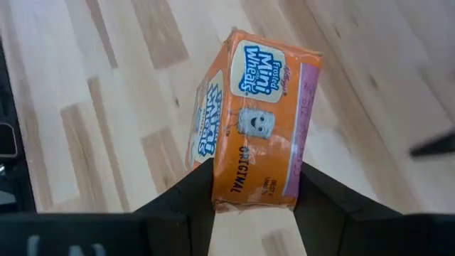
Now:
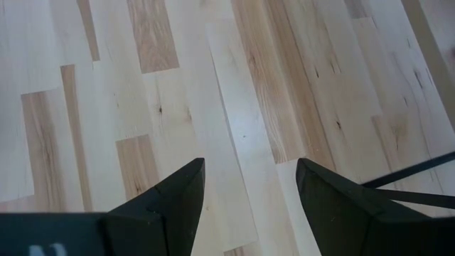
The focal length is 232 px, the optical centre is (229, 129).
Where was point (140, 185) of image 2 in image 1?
[167, 175]
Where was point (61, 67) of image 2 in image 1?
[88, 81]
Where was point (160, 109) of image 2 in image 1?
[176, 100]
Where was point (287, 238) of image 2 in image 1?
hidden
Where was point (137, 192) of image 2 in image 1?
[165, 183]
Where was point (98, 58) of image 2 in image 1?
[116, 65]
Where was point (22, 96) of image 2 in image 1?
[61, 111]
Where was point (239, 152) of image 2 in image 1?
hidden
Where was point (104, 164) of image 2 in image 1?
[133, 161]
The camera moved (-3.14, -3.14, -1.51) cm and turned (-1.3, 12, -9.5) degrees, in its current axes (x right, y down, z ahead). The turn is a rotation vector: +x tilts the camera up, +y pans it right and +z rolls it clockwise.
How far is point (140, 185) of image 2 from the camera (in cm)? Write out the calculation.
In image 1: (167, 175)
Lens distortion: small
Without the rotation = (167, 175) rotated by (1.3, -12, 9.5) degrees = (104, 157)
Parallax in x = 104 − 140 = -36 px
Pixels from centre = 104 − 229 = -125 px
Depth = (focal length × move right − pixels from centre × move ahead) ÷ parallax = (232 × (-3.14) − (-125) × (-1.51)) ÷ (-36) = (-728.48 − 188.75) ÷ (-36) = -917.23 ÷ (-36) = 25.5 cm
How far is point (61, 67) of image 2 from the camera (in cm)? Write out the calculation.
In image 1: (88, 81)
Lens distortion: small
Without the rotation = (88, 81) rotated by (1.3, -12, 9.5) degrees = (22, 36)
Parallax in x = 22 − 61 = -39 px
Pixels from centre = 22 − 229 = -207 px
Depth = (focal length × move right − pixels from centre × move ahead) ÷ parallax = (232 × (-3.14) − (-207) × (-1.51)) ÷ (-39) = (-728.48 − 312.57) ÷ (-39) = -1041.05 ÷ (-39) = 26.7 cm
